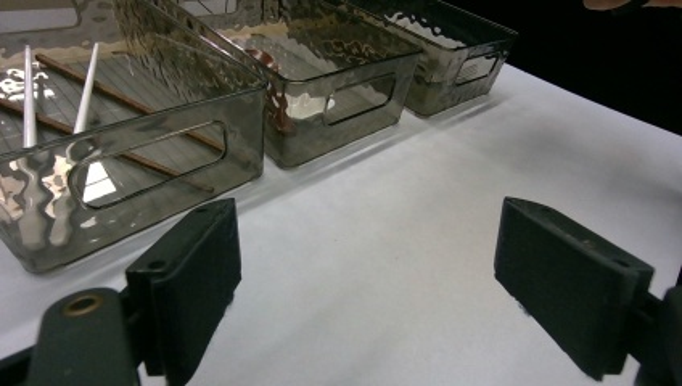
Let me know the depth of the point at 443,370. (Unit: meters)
0.183 m
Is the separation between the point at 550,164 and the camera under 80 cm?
Yes
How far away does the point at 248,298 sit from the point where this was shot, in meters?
0.195 m
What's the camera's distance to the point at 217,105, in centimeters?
19.9 cm
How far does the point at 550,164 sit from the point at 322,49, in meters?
0.289 m
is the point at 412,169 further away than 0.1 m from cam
Yes
